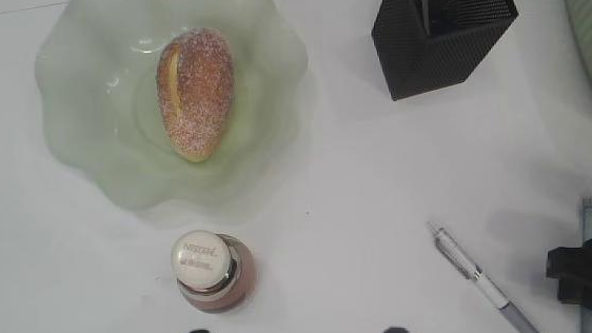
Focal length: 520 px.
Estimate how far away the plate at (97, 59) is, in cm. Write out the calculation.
Actual span ≈ 20.0 cm
Edge pixels: (42, 101), (291, 101)
Span in pixels = 291 - 42 = 249 px
Depth = focal length · actual span / span in pixels = 520 · 20.0 / 249 = 41.8 cm
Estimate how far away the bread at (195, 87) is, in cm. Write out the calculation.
Actual span ≈ 10.8 cm
Edge pixels: (195, 30), (195, 161)
Span in pixels = 161 - 30 = 131 px
Depth = focal length · actual span / span in pixels = 520 · 10.8 / 131 = 42.9 cm
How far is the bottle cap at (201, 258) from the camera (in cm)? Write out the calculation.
Actual span ≈ 3.3 cm
Edge pixels: (201, 231), (201, 290)
Span in pixels = 290 - 231 = 59 px
Depth = focal length · actual span / span in pixels = 520 · 3.3 / 59 = 29.1 cm
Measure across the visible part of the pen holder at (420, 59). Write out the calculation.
Actual span ≈ 12.6 cm
Edge pixels: (377, 50), (517, 13)
Span in pixels = √((517 - 377)² + (50 - 13)²) = 145 px
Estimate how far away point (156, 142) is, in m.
0.47
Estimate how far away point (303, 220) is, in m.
0.46
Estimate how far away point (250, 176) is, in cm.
45.0
